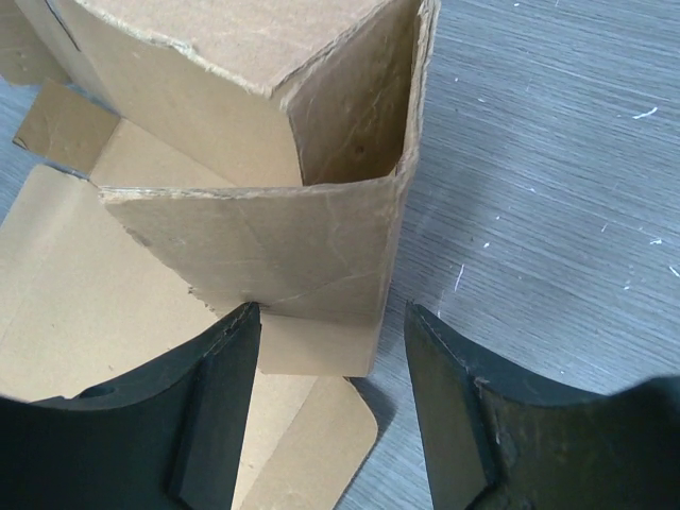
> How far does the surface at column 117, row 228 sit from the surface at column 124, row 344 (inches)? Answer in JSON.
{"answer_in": 3.6}
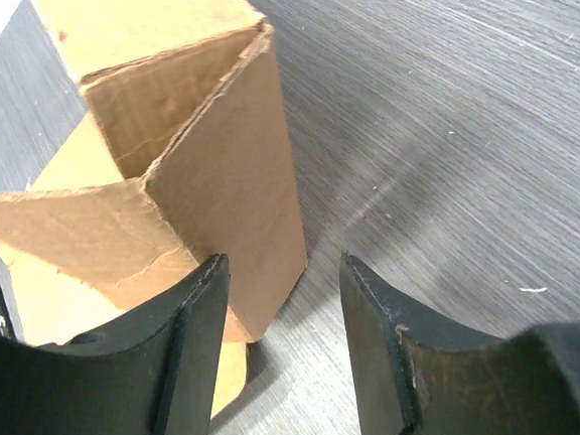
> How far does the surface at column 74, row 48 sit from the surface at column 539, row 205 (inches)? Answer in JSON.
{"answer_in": 8.9}
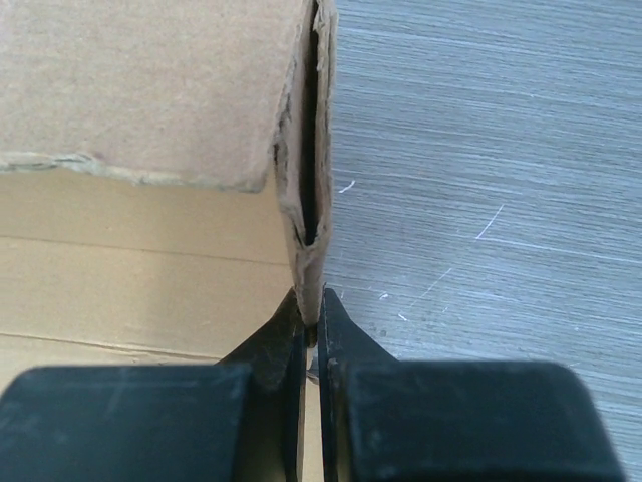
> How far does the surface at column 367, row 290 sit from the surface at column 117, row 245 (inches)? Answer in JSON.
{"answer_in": 6.2}
